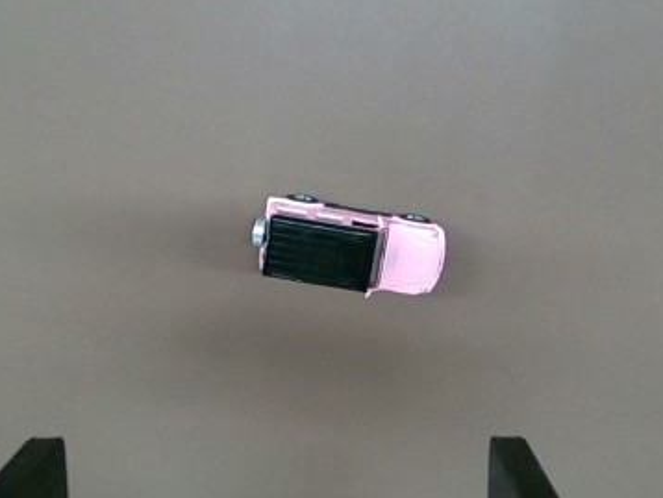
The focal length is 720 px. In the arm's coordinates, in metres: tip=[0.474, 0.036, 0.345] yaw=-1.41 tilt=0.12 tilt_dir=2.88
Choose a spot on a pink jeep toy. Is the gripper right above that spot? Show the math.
Pink jeep toy: pixel (321, 243)
Where the gripper would land: (333, 174)
Gap right in the image ≈ -0.007 m
Gap up in the image ≈ -0.035 m
Image right, in the arm's axes = (cos(yaw), sin(yaw)) = (cos(-1.41), sin(-1.41)) = (0.160, -0.987)
Image up, in the arm's axes = (-sin(yaw), cos(yaw)) = (0.987, 0.160)
Move = gap right × image right + gap up × image up = -0.007 × (0.160, -0.987) + (-0.035) × (0.987, 0.160) = (-0.036, 0.001) m
Target = tip + move = (0.474, 0.036) + (-0.036, 0.001) = (0.438, 0.037) m
Distance to move = √((-0.036)² + 0.001²) = 0.036 m
Lined up (within 0.02 m)? 0.036 ≥ 0.02, so no
